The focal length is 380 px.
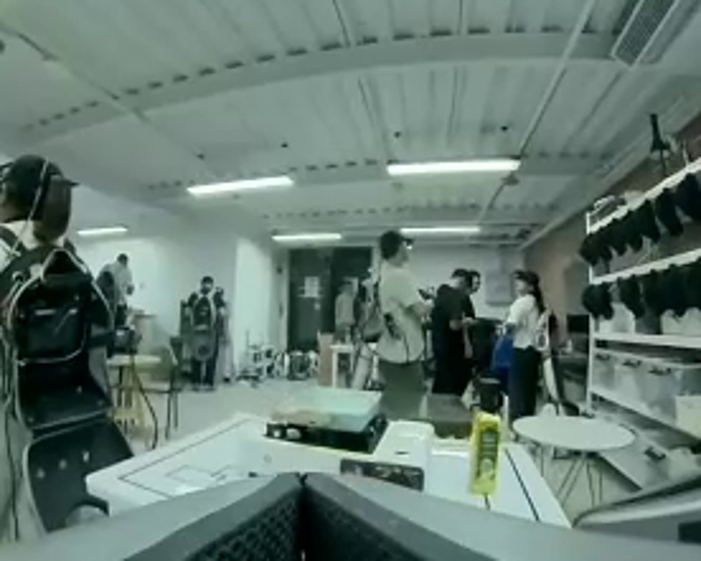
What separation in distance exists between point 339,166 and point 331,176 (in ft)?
0.542

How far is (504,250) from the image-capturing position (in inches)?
205.17

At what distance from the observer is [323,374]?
4.960 m

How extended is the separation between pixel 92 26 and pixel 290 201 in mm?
3356

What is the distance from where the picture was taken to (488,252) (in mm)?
5231

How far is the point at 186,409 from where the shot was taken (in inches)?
161.77

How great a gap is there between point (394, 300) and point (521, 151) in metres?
2.808

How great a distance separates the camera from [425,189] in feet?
16.417

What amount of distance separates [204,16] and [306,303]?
3762mm

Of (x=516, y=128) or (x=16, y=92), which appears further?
(x=516, y=128)

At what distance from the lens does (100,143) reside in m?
3.644

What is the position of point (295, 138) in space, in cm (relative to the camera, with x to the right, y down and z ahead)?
(-57.1, -155.2, 398.7)

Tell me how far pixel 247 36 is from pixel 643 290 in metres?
3.182

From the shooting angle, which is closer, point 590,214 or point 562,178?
point 590,214

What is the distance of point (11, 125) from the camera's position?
9.691ft

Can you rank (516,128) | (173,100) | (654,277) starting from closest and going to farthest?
(654,277)
(173,100)
(516,128)

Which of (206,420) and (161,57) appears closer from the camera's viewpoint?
(161,57)

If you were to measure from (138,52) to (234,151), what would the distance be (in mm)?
1843

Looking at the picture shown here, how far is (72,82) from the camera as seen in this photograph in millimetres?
2569

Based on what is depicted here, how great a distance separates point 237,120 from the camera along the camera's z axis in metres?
3.540

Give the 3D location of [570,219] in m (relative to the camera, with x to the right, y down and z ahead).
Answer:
(2.902, -0.801, 4.766)

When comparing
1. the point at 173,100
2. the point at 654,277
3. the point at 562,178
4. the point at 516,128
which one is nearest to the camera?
the point at 654,277

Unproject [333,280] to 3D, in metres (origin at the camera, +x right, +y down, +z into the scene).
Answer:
(-0.223, -0.001, 5.236)
